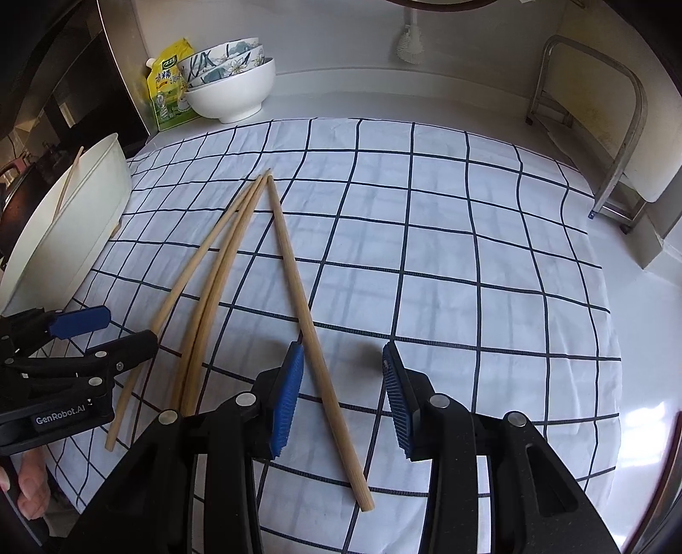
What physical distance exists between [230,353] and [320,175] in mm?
152

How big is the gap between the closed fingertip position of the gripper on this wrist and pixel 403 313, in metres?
0.041

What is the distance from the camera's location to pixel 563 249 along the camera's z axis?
147 millimetres

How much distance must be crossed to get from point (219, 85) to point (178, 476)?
360mm

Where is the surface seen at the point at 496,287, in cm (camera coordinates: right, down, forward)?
(9.2, -0.2, 13.8)

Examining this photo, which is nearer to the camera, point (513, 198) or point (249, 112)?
point (513, 198)

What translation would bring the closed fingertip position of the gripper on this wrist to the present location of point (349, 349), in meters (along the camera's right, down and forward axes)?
(0.002, -0.007, 0.002)

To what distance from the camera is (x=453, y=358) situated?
0.122 m

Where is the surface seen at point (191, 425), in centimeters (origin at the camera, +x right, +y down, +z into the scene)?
(-4.9, 4.4, 6.7)

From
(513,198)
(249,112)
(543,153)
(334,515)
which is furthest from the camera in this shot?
(249,112)

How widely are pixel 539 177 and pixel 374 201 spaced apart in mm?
144

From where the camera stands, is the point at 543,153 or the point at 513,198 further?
the point at 543,153

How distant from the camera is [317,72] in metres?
0.294

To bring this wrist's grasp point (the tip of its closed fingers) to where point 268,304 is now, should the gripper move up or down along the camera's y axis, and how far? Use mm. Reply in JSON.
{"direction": "up", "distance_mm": 28}

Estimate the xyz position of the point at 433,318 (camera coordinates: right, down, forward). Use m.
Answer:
(0.049, 0.015, 0.134)

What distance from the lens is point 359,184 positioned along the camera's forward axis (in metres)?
0.191

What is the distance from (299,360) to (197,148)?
0.931ft

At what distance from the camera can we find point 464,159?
17.8 cm

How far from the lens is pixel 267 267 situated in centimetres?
16.0

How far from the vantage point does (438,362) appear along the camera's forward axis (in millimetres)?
123

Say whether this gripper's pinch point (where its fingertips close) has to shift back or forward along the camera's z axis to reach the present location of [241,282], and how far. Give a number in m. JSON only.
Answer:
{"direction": "forward", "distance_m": 0.027}

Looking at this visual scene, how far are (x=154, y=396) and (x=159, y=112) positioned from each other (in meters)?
0.521

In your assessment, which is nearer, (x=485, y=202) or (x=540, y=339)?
(x=540, y=339)

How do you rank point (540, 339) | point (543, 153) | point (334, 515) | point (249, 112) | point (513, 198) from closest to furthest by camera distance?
point (334, 515)
point (540, 339)
point (513, 198)
point (543, 153)
point (249, 112)

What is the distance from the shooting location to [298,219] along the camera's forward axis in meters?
0.178

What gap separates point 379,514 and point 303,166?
249 millimetres

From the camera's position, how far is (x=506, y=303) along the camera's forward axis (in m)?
0.132
